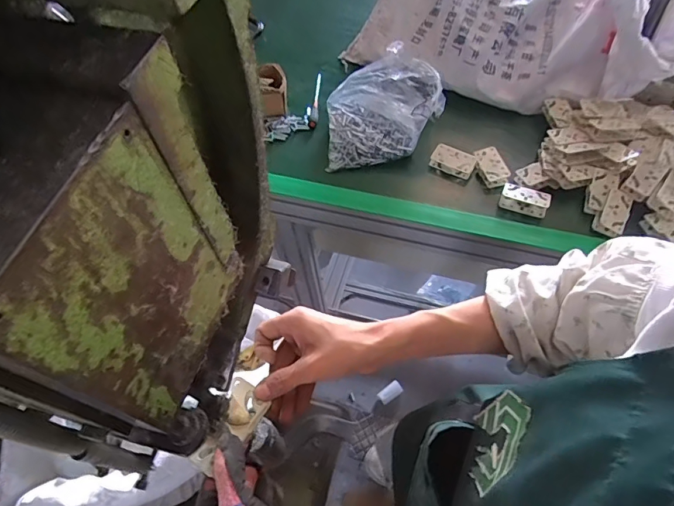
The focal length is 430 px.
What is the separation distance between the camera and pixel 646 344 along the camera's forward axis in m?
0.235

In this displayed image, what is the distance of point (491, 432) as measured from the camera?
333 mm

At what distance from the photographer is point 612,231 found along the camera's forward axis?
696 millimetres

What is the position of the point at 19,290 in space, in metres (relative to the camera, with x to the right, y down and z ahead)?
(-0.080, 0.010, 0.110)

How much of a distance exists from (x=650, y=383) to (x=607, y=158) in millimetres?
650

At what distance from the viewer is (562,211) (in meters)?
0.730

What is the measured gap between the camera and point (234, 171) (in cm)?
24.8

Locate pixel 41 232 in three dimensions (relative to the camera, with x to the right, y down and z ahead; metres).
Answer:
(-0.077, -0.005, 0.114)

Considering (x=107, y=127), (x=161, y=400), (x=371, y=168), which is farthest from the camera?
(x=371, y=168)

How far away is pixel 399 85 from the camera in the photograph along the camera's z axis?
851 mm

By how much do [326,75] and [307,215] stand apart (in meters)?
0.365

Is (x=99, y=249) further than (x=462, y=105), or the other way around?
(x=462, y=105)

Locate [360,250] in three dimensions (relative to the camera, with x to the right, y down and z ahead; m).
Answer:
(0.052, -0.003, 0.920)

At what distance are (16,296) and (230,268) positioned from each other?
0.123 meters

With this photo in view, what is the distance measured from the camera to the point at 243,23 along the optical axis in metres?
0.199

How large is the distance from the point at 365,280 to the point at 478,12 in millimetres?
851

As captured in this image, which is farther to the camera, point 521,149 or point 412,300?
point 412,300

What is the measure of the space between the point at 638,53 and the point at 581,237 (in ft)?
1.234

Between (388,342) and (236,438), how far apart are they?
0.152 meters

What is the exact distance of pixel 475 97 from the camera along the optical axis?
893mm

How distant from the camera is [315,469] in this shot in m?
1.199

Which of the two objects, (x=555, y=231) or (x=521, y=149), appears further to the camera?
(x=521, y=149)

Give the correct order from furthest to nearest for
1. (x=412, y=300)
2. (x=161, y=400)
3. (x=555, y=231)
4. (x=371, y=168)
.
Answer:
(x=412, y=300) → (x=371, y=168) → (x=555, y=231) → (x=161, y=400)
